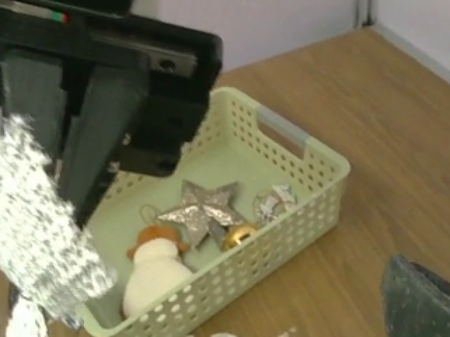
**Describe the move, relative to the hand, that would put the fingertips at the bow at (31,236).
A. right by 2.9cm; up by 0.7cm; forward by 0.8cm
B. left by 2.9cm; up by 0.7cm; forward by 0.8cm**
B

